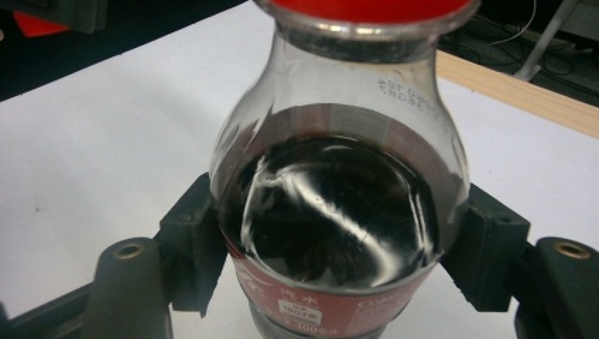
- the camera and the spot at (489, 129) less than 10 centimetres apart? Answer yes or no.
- no
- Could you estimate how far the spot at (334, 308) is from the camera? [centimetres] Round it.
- 7 centimetres
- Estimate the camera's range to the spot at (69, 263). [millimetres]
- 239 millimetres
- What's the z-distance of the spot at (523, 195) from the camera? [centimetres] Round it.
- 26 centimetres
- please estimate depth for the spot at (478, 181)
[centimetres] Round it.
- 28 centimetres
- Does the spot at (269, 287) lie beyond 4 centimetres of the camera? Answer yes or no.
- yes
